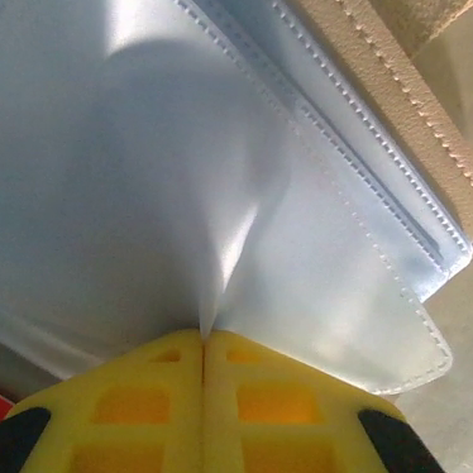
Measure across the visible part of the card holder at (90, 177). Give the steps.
Actual size ~ 6.2 cm
Opposite edges: (48, 369), (296, 89)
Size in pixels = sqrt((296 - 48)**2 + (369 - 89)**2) = 374 px
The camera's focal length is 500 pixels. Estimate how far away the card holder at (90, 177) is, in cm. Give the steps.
Depth = focal length * actual size / size in pixels = 500 * 6.2 / 374 = 8.3 cm
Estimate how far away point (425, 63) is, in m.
0.094
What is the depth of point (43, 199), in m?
0.075
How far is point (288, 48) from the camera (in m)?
0.079
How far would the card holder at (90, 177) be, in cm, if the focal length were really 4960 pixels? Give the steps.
Depth = focal length * actual size / size in pixels = 4960 * 6.2 / 374 = 82.2 cm
